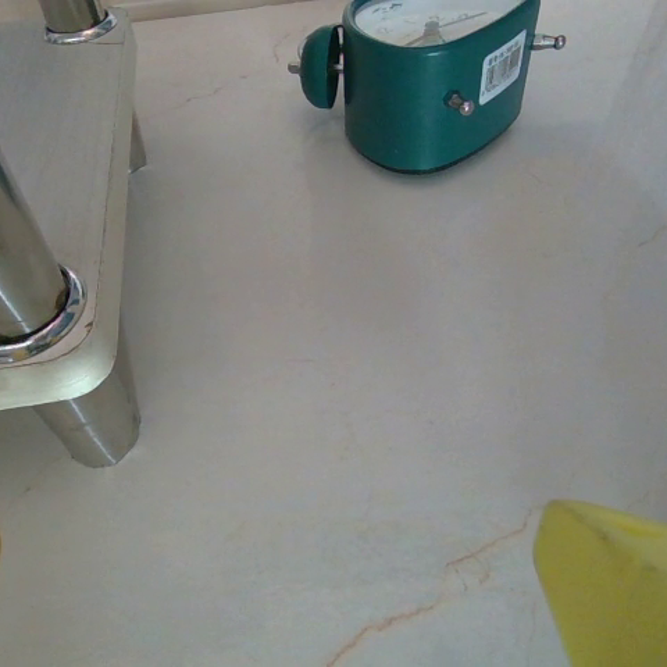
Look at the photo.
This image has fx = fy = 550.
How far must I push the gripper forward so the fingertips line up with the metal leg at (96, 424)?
about 5.9 cm
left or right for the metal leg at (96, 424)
left
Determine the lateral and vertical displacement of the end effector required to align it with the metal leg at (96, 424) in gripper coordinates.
4.8 cm to the left and 2.2 cm down
